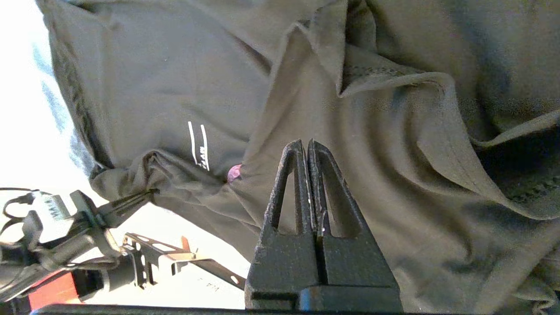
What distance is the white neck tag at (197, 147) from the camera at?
304 millimeters
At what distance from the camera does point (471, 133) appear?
139 millimeters
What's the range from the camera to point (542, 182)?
117 millimeters
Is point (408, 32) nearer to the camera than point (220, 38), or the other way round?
point (408, 32)
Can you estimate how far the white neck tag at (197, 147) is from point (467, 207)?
248 millimeters
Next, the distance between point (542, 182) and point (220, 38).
223 millimeters
